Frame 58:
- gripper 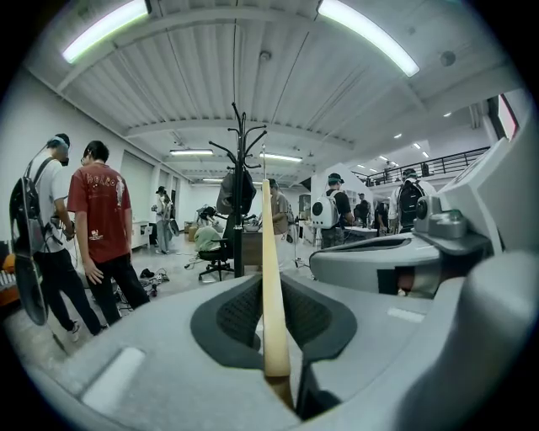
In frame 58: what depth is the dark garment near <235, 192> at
Approx. 0.75 meters.
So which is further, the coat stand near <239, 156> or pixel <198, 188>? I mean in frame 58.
Pixel <198, 188>.
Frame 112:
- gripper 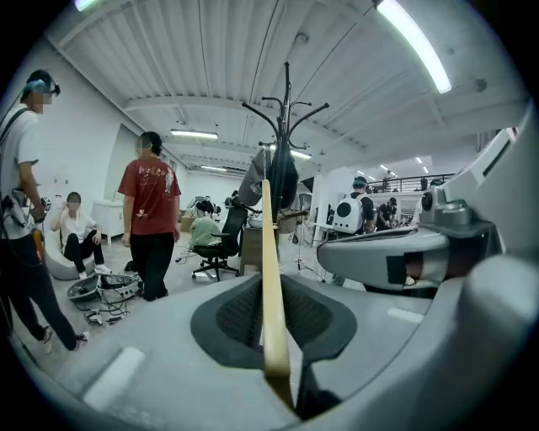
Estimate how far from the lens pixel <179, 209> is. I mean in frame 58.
Approx. 4.68 meters.
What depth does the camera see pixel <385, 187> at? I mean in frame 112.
Approx. 3.75 meters.
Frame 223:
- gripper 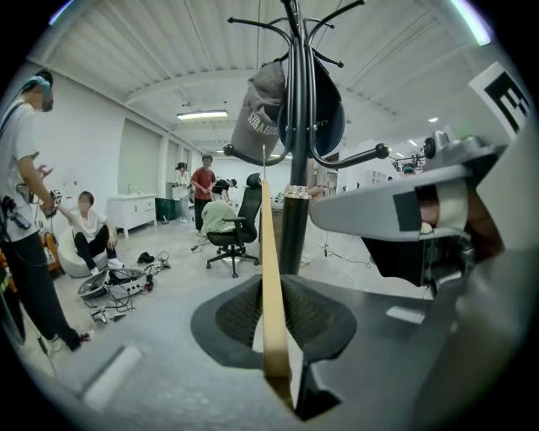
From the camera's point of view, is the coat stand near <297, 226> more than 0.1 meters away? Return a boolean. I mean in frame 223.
True
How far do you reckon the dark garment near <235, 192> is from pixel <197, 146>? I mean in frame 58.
Approx. 3.56 meters.
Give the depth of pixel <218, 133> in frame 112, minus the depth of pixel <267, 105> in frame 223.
2.80 meters.
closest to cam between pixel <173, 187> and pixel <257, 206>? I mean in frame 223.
Pixel <257, 206>.
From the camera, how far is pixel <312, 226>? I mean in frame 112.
Approx. 4.20 meters.
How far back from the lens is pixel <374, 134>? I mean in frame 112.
Approx. 2.01 meters.
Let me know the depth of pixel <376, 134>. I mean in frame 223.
Approx. 2.59 meters.
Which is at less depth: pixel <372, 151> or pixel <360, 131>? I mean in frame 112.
Pixel <360, 131>.
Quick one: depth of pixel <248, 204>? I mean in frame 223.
Approx. 1.66 meters.
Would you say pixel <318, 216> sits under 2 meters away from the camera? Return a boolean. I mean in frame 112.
False
